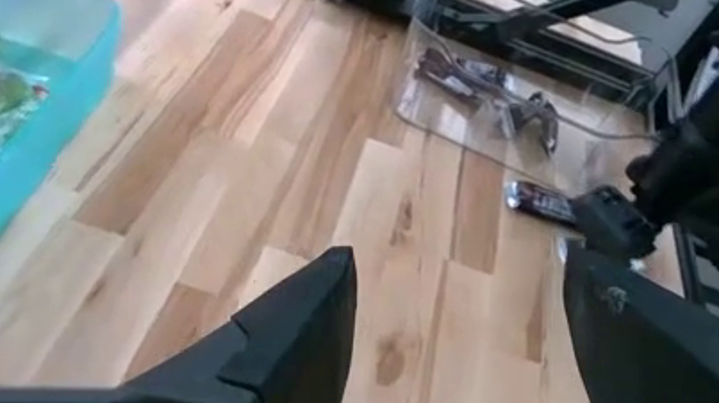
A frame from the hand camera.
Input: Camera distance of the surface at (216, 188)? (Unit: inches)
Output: 17.8 in.
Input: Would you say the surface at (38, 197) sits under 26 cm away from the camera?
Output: No.
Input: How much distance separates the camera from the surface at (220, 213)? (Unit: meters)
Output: 0.440 m.
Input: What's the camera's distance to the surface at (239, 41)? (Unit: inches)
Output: 22.2 in.
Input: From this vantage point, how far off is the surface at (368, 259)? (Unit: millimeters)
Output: 445 mm.
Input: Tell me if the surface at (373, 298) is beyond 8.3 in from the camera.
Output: Yes.
